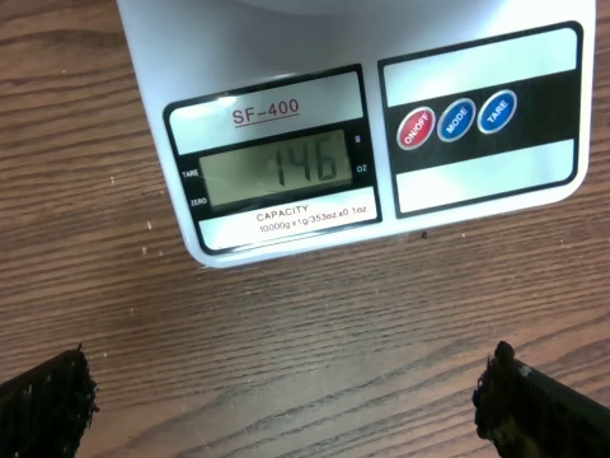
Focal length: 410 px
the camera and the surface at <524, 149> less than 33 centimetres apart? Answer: yes
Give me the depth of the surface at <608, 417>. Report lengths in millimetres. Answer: 66 millimetres, roughly.
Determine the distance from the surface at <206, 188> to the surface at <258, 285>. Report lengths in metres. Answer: They're about 0.049 metres apart.
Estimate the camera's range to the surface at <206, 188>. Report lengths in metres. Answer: The surface at <206, 188> sits about 0.147 metres away.
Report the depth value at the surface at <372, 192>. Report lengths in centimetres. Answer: That's 15.1 centimetres.
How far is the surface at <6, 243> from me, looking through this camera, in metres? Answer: Looks like 0.165 metres.
